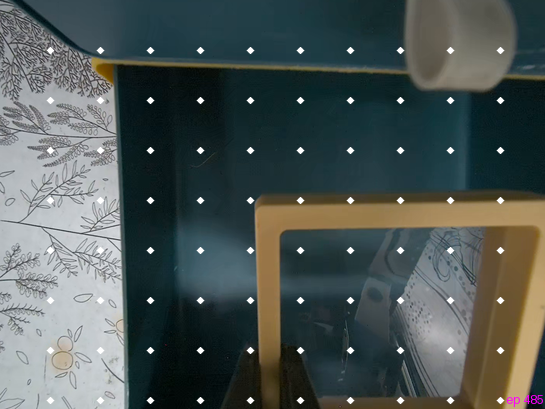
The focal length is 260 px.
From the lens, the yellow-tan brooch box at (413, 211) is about 7.5 cm away.
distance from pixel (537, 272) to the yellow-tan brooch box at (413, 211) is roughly 4.7 cm
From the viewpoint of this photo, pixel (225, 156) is 16.0 cm away.
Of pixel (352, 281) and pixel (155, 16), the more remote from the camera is pixel (352, 281).
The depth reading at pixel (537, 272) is 8.3 cm.
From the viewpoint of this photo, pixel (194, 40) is 6.9 cm away.
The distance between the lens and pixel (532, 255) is 8.3 cm.
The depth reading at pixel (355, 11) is 5.7 cm.
